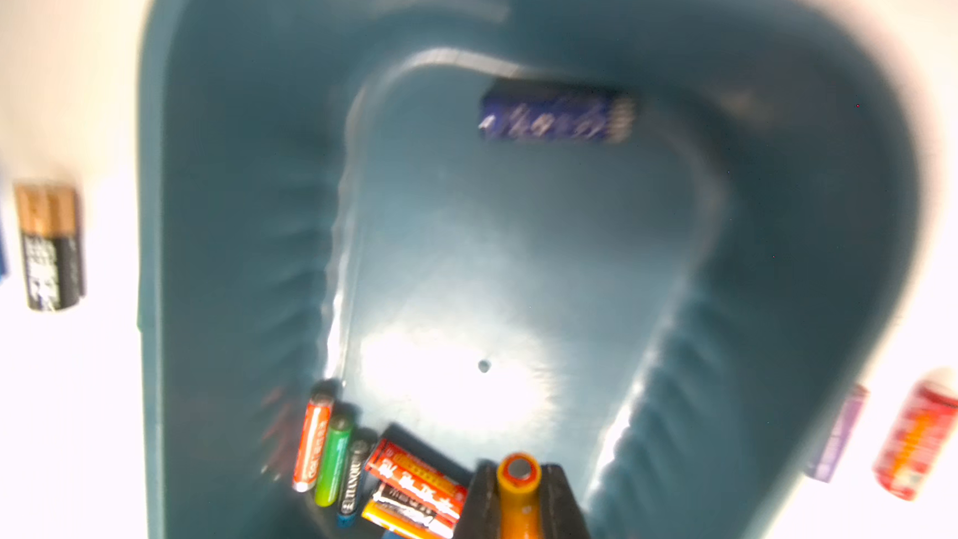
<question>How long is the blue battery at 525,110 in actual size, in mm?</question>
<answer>52 mm.</answer>
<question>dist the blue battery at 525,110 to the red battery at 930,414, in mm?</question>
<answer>199 mm.</answer>
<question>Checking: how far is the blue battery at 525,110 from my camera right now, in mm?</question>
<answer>125 mm.</answer>
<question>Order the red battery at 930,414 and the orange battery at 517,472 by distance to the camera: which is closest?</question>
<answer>The orange battery.</answer>
